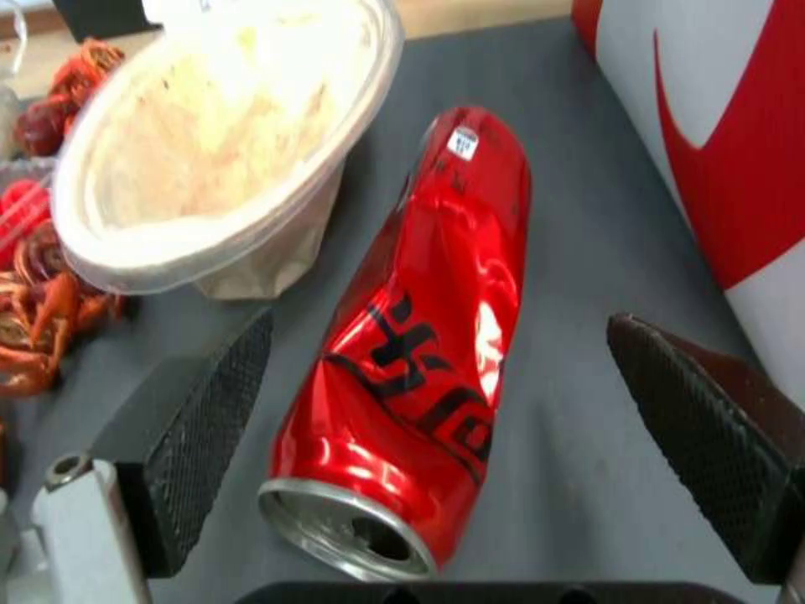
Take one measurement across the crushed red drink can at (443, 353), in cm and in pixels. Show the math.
Physical size ≈ 5.8 cm
Edge pixels: (339, 306), (500, 380)
Size in the image = √((500 - 339)² + (380 - 306)²) = 177 px
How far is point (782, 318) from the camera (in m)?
0.14
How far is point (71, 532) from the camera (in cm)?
6.2
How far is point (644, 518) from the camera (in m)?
0.13
